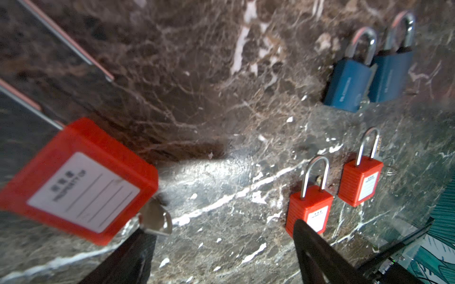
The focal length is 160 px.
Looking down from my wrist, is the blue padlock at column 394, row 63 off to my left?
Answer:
no
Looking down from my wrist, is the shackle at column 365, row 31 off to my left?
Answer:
no
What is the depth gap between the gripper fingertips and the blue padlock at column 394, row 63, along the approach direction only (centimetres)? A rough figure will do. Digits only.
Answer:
9
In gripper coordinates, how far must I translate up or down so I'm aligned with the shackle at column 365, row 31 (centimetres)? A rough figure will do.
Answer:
10 up
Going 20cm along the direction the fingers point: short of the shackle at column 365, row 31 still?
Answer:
no
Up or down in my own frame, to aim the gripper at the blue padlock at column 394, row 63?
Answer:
up
